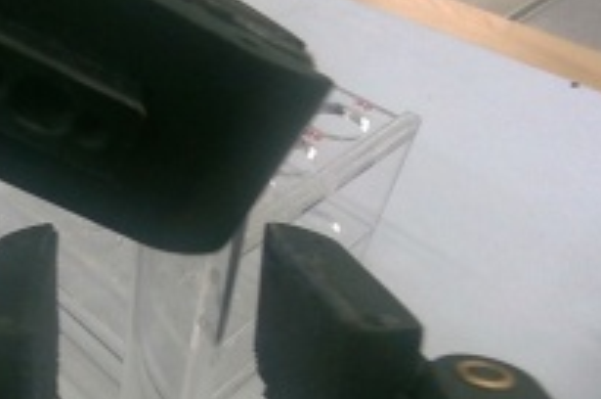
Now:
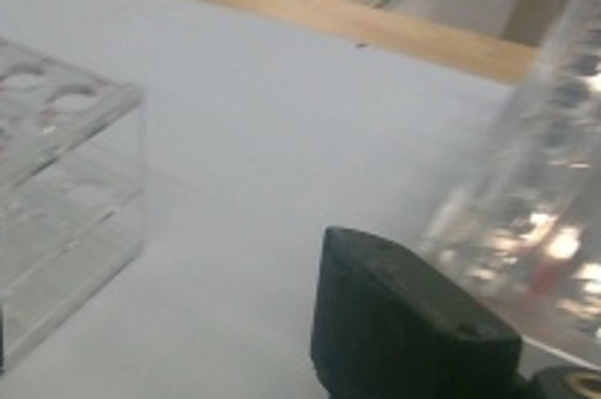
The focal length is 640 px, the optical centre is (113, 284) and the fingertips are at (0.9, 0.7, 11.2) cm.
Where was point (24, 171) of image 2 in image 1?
[296, 207]
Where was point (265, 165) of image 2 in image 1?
[478, 213]
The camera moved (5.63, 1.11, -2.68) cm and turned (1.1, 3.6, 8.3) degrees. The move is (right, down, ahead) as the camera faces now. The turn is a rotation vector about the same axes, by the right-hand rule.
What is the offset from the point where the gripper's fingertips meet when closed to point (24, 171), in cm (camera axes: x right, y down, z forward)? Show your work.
Same point in image 1: (296, 207)
Lens distortion: small
Without the rotation = (296, 207) rotated by (-1.1, -3.6, -8.3) degrees = (241, 198)
Disparity in x = 241 - 24 = 217 px
Pixels from centre = 241 - 113 = 128 px
Depth = (focal length * move right - pixels from centre * move ahead) / disparity = (640 * 5.63 - 128 * (-2.68)) / 217 = (3603.2 - (-343.04)) / 217 = 3946.24 / 217 = 18.2 cm
Right of the camera = (x - centre x) * depth / focal length = (24 - 113) * 18.2 / 640 = -2.5 cm
Down from the camera = (y - centre y) * depth / focal length = (171 - 284) * 18.2 / 640 = -3.2 cm
From the fingertips = (right, down, depth) - fingertips = (-2.5, -3.2, 18.2) - (0.9, 0.7, 11.2) = (-3.4, -3.9, 7.0) cm
Between the fingers? no
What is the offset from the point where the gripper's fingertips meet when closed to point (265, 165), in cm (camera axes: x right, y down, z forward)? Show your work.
Same point in image 1: (478, 213)
Lens distortion: small
Without the rotation = (478, 213) rotated by (-1.1, -3.6, -8.3) degrees = (413, 180)
Disparity in x = 413 - 265 = 148 px
Pixels from centre = 413 - 113 = 300 px
Depth = (focal length * move right - pixels from centre * move ahead) / disparity = (640 * 5.63 - 300 * (-2.68)) / 148 = (3603.2 - (-804)) / 148 = 4407.2 / 148 = 29.8 cm
Right of the camera = (x - centre x) * depth / focal length = (265 - 113) * 29.8 / 640 = 7.1 cm
Down from the camera = (y - centre y) * depth / focal length = (165 - 284) * 29.8 / 640 = -5.5 cm
From the fingertips = (right, down, depth) - fingertips = (7.1, -5.5, 29.8) - (0.9, 0.7, 11.2) = (6.2, -6.2, 18.6) cm
Between the fingers? no
